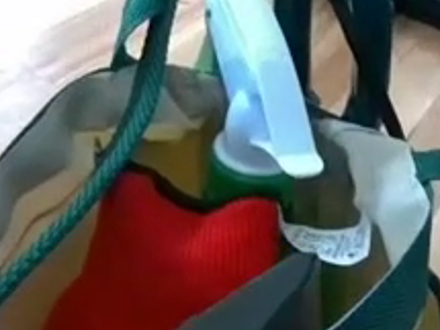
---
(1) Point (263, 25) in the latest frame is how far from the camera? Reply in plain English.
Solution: I'd estimate 0.222 meters.
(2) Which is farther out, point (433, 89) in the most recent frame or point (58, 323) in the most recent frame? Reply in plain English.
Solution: Point (433, 89) in the most recent frame is the farther one.
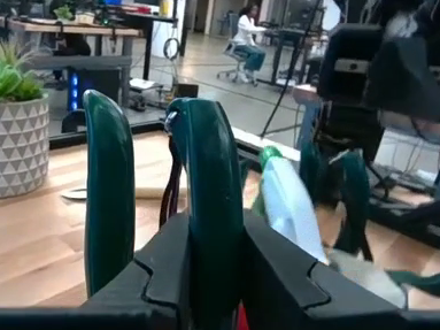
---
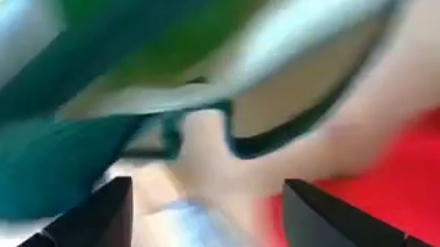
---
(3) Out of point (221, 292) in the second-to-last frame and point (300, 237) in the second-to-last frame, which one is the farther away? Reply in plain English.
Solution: The more distant is point (300, 237) in the second-to-last frame.
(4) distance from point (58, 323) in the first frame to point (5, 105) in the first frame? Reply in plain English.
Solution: approx 0.272 meters
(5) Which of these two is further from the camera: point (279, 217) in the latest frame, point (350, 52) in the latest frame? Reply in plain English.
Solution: Point (279, 217) in the latest frame lies farther out.
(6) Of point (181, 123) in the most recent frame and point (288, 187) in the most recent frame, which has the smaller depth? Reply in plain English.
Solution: I'd say point (288, 187) in the most recent frame.
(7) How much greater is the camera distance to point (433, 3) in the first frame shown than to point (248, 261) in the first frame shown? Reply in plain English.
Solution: Point (433, 3) in the first frame shown is farther by 0.367 meters.
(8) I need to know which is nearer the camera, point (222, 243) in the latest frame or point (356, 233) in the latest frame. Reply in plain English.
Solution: It's point (356, 233) in the latest frame.
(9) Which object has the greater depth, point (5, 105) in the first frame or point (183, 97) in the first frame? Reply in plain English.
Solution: Point (5, 105) in the first frame is farther.
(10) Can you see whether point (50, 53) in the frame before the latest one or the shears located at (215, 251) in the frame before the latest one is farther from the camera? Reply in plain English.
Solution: That's point (50, 53) in the frame before the latest one.
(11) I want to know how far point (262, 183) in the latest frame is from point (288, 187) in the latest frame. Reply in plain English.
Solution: I'd say 0.147 meters.
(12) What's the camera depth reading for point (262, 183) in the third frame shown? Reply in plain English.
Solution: Its depth is about 0.249 meters.
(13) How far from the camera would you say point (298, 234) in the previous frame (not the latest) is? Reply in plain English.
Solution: It's 0.213 meters away.
